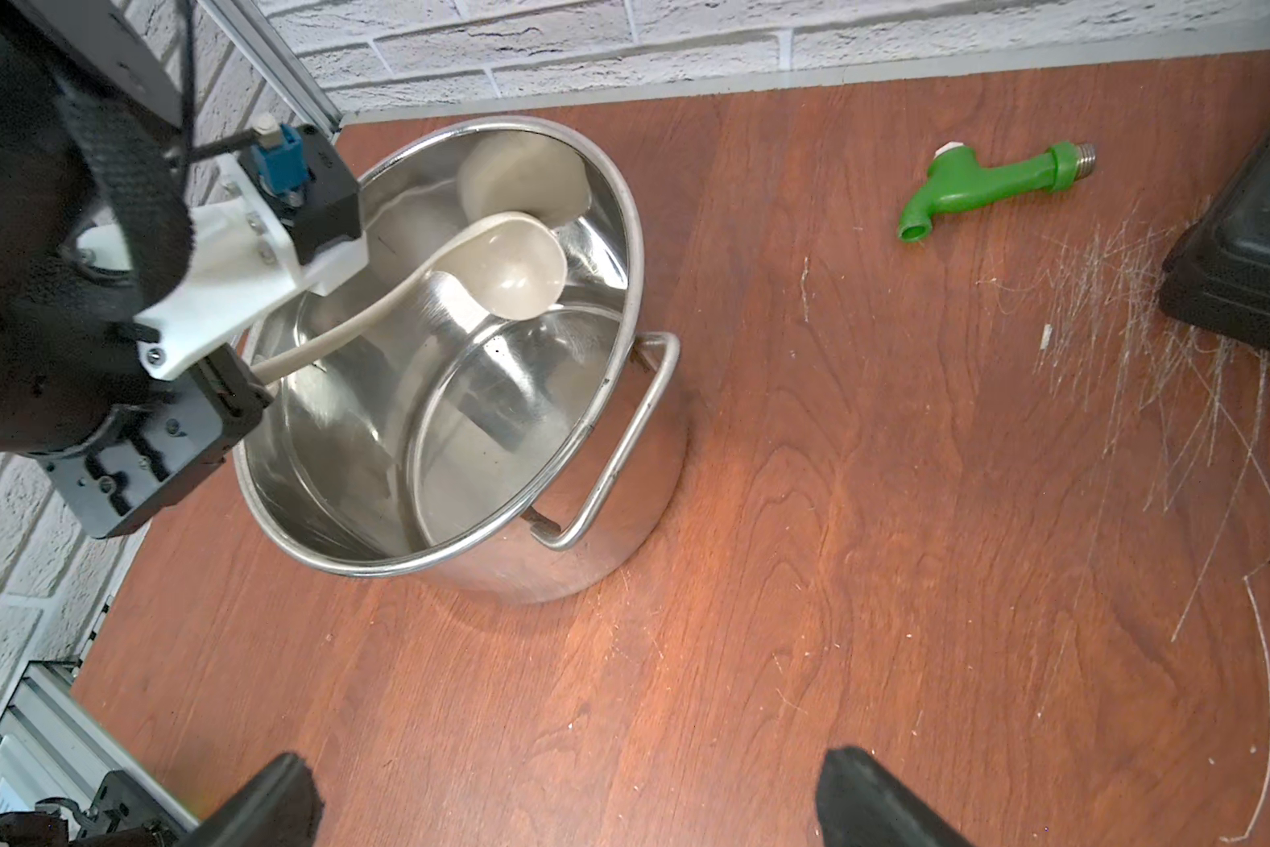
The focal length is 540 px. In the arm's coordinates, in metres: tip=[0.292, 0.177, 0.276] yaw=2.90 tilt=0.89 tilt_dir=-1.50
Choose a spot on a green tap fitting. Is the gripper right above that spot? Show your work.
Green tap fitting: at (965, 186)
Going straight down, the gripper lands at: (732, 727)
Gap right in the picture ≈ 0.183 m
Gap up in the picture ≈ 0.316 m
Picture right, in the arm's axes = (cos(yaw), sin(yaw)) = (cos(2.90), sin(2.90)) = (-0.971, 0.239)
Picture up, in the arm's axes = (-sin(yaw), cos(yaw)) = (-0.239, -0.971)
Move = gap right × picture right + gap up × picture up = 0.183 × (-0.971, 0.239) + 0.316 × (-0.239, -0.971) = (-0.253, -0.263) m
Goal = tip + move = (0.292, 0.177) + (-0.253, -0.263) = (0.039, -0.086) m
Length of the move = √((-0.253)² + (-0.263)²) = 0.365 m
Lined up (within 0.02 m)? 0.365 ≥ 0.02, so no
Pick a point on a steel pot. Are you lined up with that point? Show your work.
Steel pot: at (471, 451)
Going straight down, the gripper lands at: (732, 727)
Gap right in the picture ≈ -0.197 m
Gap up in the picture ≈ 0.197 m
Picture right, in the arm's axes = (cos(yaw), sin(yaw)) = (cos(2.90), sin(2.90)) = (-0.971, 0.239)
Picture up, in the arm's axes = (-sin(yaw), cos(yaw)) = (-0.239, -0.971)
Move = gap right × picture right + gap up × picture up = -0.197 × (-0.971, 0.239) + 0.197 × (-0.239, -0.971) = (0.144, -0.238) m
Goal = tip + move = (0.292, 0.177) + (0.144, -0.238) = (0.436, -0.061) m
Length of the move = √(0.144² + (-0.238)²) = 0.278 m
Lined up (within 0.02 m)? 0.278 ≥ 0.02, so no
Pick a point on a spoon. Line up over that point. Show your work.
Spoon: at (503, 256)
Going straight down, the gripper lands at: (732, 727)
Gap right in the picture ≈ -0.120 m
Gap up in the picture ≈ 0.287 m
Picture right, in the arm's axes = (cos(yaw), sin(yaw)) = (cos(2.90), sin(2.90)) = (-0.971, 0.239)
Picture up, in the arm's axes = (-sin(yaw), cos(yaw)) = (-0.239, -0.971)
Move = gap right × picture right + gap up × picture up = -0.120 × (-0.971, 0.239) + 0.287 × (-0.239, -0.971) = (0.048, -0.307) m
Goal = tip + move = (0.292, 0.177) + (0.048, -0.307) = (0.340, -0.130) m
Length of the move = √(0.048² + (-0.307)²) = 0.311 m
Lined up already (within 0.02 m)? 0.311 ≥ 0.02, so no
